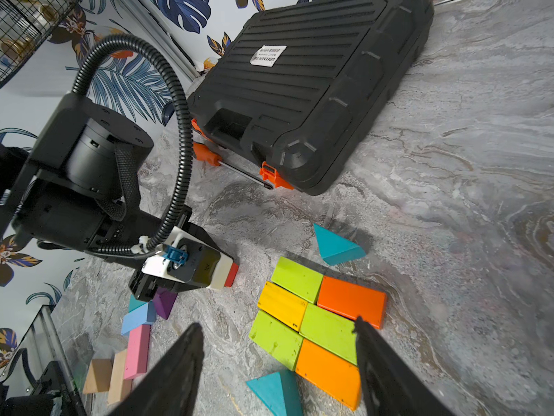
Let me know the depth of the surface at x=369, y=146.
11.8 inches

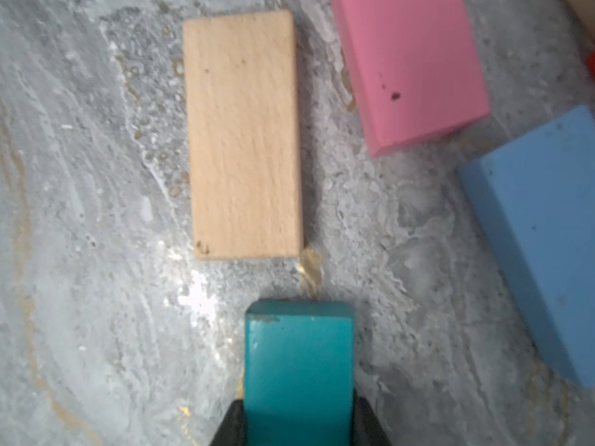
Let me know the depth of the surface at x=86, y=313.
3.9 inches

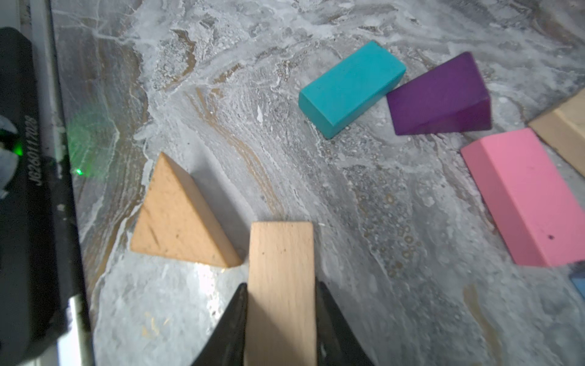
Let me know the depth of the surface at x=257, y=283.
3.3 inches

